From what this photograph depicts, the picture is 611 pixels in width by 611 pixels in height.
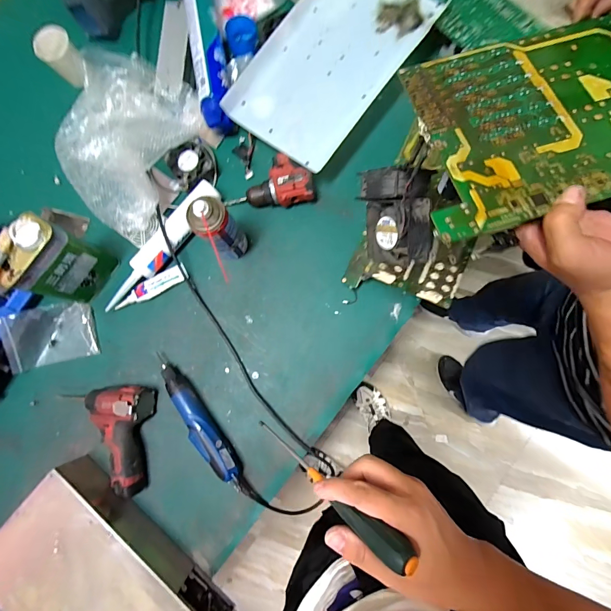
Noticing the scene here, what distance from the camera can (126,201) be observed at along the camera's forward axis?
681mm

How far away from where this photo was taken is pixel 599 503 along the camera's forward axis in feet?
4.000

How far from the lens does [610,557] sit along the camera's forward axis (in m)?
1.211

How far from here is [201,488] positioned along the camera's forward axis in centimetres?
62.2

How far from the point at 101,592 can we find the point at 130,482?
155 millimetres

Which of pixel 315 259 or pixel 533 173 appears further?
pixel 315 259

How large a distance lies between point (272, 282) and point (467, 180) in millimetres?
435

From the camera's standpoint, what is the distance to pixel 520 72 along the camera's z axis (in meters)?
0.339

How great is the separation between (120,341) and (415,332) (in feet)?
3.387

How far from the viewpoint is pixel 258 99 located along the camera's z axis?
683 mm

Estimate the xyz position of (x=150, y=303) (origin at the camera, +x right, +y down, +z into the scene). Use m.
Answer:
(-0.310, -0.004, 0.685)

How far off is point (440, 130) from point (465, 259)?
0.349m

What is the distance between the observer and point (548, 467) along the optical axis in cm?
125.1

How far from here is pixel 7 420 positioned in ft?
2.219

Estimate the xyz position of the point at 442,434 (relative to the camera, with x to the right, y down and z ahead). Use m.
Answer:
(0.528, 0.498, 1.320)

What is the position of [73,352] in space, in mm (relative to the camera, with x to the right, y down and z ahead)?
(-458, 93, 676)

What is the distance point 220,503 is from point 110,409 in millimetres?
261

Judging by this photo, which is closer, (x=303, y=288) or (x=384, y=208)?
(x=384, y=208)

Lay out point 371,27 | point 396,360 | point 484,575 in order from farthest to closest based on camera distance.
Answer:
point 396,360 > point 371,27 > point 484,575

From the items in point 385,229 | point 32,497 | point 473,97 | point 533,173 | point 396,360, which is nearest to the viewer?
point 533,173

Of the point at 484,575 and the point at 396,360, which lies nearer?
the point at 484,575

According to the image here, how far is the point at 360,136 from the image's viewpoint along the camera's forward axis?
0.673 metres

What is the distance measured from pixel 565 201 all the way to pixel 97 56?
866 millimetres
